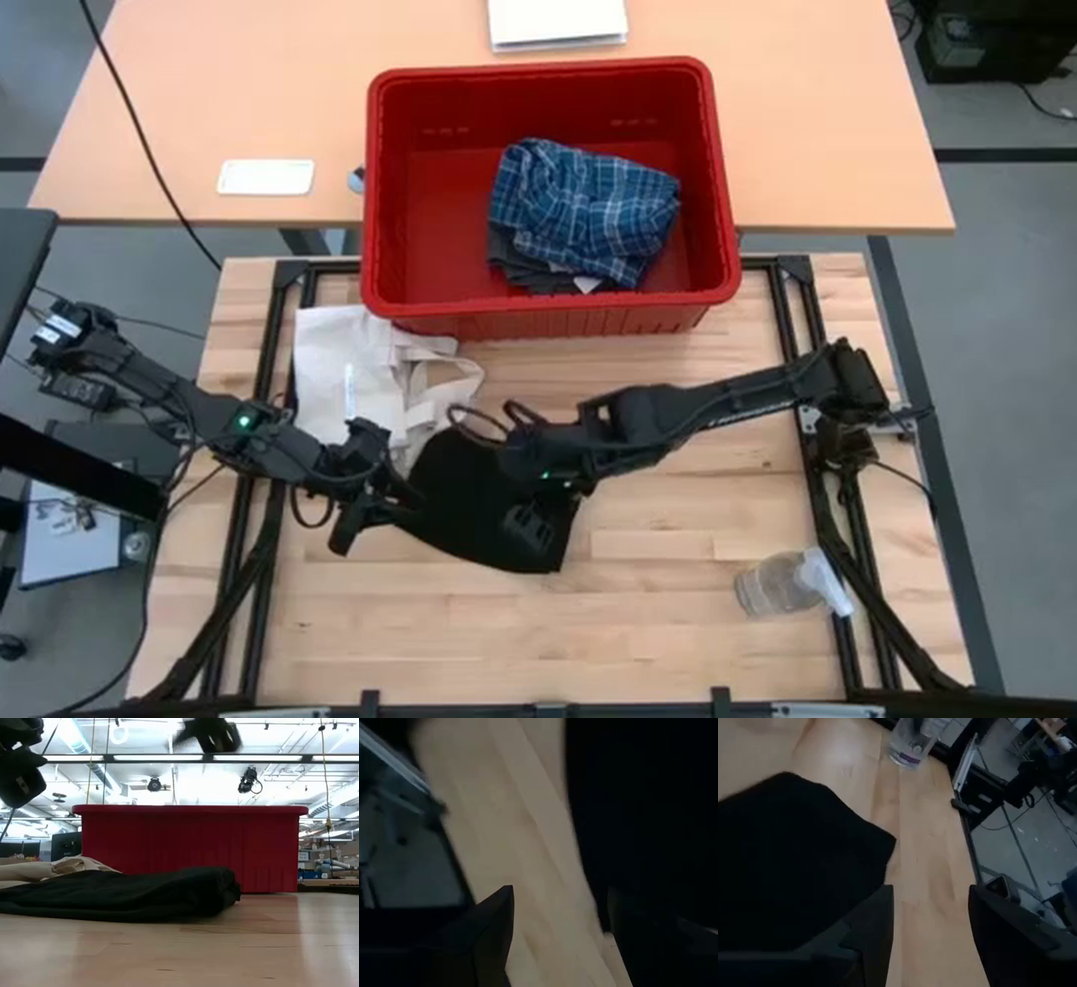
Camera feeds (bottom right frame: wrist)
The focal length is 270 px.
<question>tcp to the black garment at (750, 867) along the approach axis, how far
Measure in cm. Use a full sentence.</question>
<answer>Moving straight along its axis, the tool tip reaches the level of the black garment at (750, 867) after 13.9 cm.</answer>
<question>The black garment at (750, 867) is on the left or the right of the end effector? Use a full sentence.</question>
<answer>The side of the gripper that the black garment at (750, 867) is on is the left.</answer>
